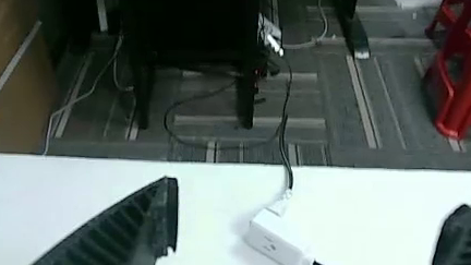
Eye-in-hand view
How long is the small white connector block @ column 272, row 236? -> 2.0 in
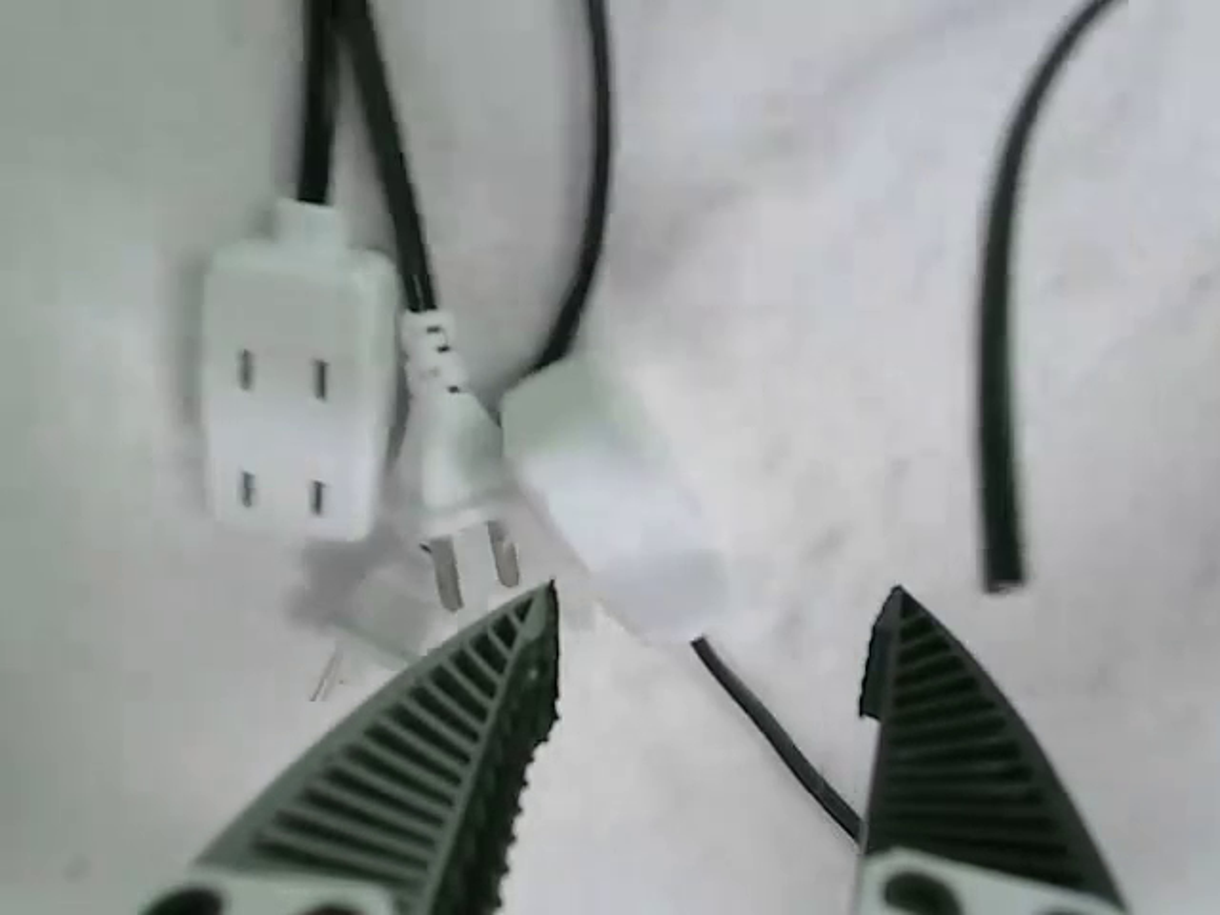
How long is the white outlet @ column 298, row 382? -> 2.3 in
